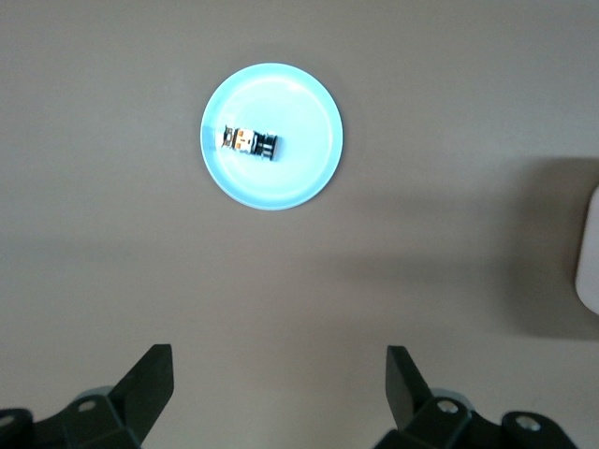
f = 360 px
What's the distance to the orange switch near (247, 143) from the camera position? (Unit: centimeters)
45.2 centimeters

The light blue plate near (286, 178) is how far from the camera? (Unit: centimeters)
48.9 centimeters

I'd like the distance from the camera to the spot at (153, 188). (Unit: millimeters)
501 millimeters

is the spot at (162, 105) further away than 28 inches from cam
no

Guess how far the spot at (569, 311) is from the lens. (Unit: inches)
20.3 inches

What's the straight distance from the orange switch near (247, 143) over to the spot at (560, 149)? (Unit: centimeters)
41.2 centimeters

